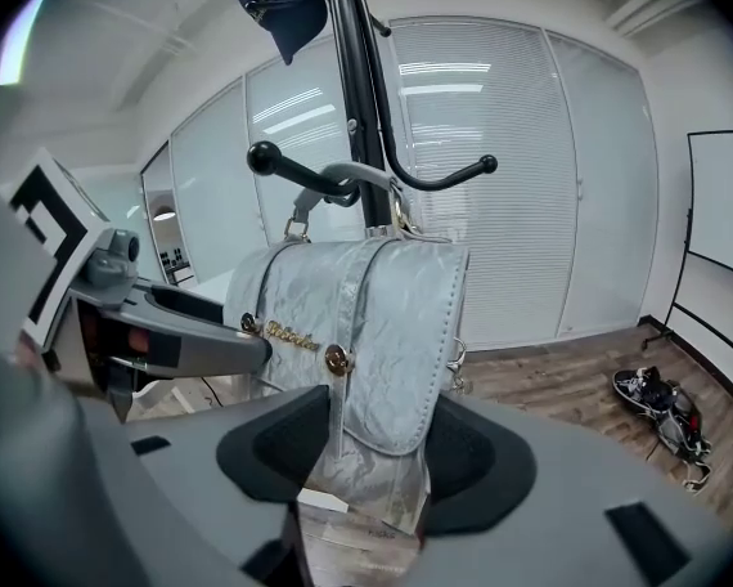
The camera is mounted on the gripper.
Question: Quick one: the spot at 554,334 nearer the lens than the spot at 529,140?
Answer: No

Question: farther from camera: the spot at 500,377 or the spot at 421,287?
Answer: The spot at 500,377

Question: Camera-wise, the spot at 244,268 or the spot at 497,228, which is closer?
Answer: The spot at 244,268

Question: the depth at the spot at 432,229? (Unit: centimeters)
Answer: Approximately 104.6 centimeters

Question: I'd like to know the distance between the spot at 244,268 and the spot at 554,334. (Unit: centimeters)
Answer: Approximately 173.4 centimeters

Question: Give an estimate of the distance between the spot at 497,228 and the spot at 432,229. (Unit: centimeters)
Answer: Approximately 37.6 centimeters

